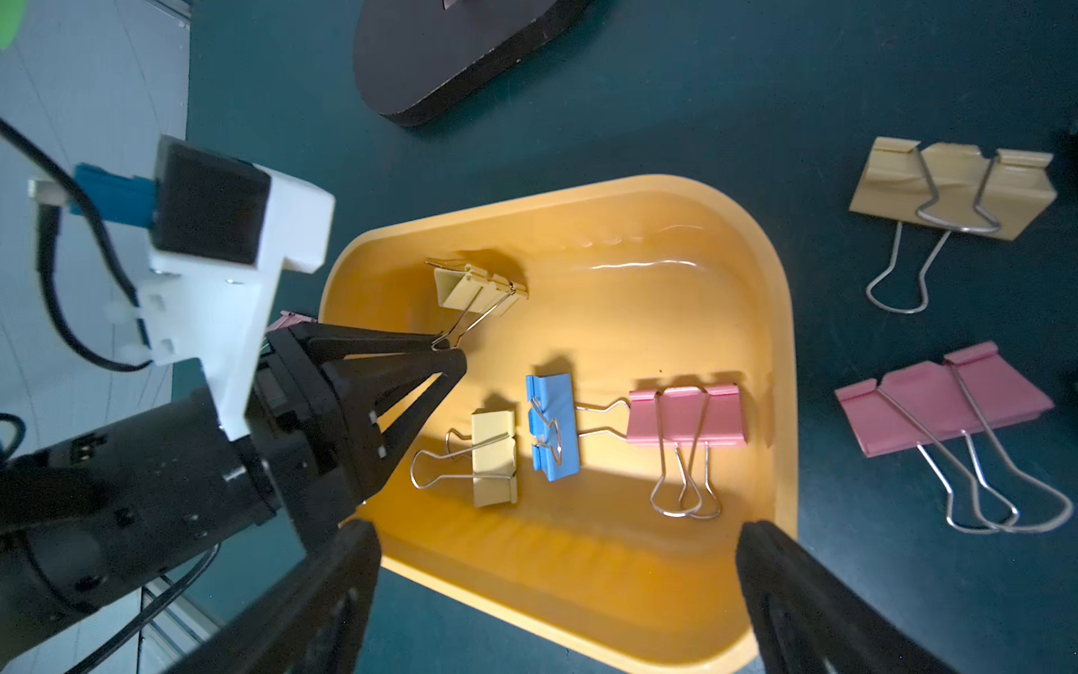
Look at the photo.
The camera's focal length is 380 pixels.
Estimate the blue clip seen at (552, 422)'s real width, not how big it looks in the image. (Unit: centimetres) Round it. Answer: 3 cm
